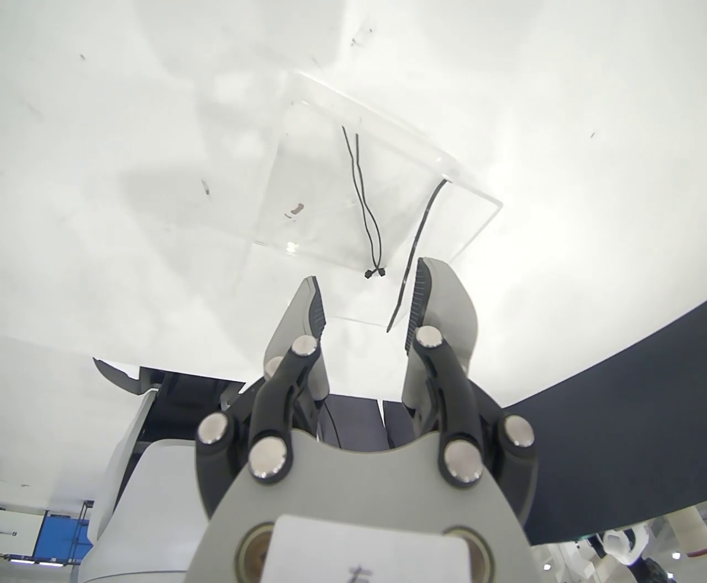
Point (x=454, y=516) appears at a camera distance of 49 mm.
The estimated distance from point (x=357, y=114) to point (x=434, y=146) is 38 mm.
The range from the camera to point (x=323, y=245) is 150 mm.
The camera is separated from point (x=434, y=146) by 118 mm.
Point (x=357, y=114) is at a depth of 105 mm.
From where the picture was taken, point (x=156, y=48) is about 80 mm away.
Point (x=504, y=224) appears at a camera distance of 157 mm.
